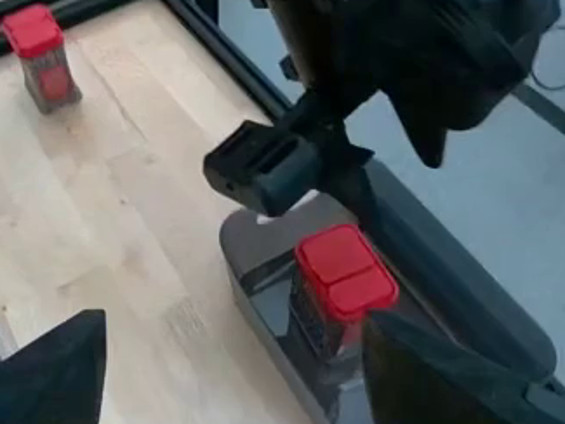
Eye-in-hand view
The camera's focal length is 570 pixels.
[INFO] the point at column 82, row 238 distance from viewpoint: 47.4 cm
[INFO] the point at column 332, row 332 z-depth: 38.0 cm
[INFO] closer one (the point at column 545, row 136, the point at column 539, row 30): The point at column 539, row 30
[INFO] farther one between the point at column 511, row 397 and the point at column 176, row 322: The point at column 176, row 322
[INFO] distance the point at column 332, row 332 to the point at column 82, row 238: 23.4 cm
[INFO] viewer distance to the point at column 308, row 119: 27.3 cm
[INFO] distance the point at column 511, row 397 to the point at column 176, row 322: 38.6 cm
